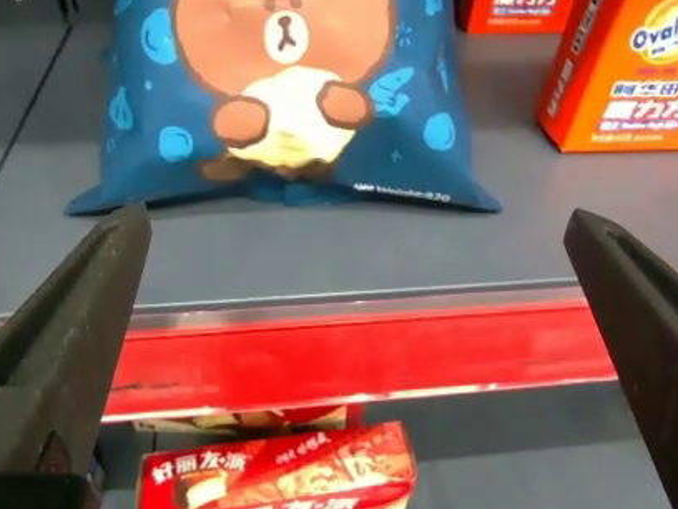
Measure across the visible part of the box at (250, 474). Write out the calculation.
True size ≈ 25.2 cm
Opposite edges: (140, 474), (414, 474)
Size in the image = 414 - 140 = 274 px
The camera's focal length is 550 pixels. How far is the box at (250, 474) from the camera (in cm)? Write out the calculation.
Depth = focal length * true size / size in the image = 550 * 25.2 / 274 = 50.6 cm
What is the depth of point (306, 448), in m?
0.514
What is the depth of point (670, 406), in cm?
8.6
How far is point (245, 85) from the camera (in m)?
0.215
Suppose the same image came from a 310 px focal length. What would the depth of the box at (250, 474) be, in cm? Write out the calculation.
Depth = focal length * true size / size in the image = 310 * 25.2 / 274 = 28.5 cm
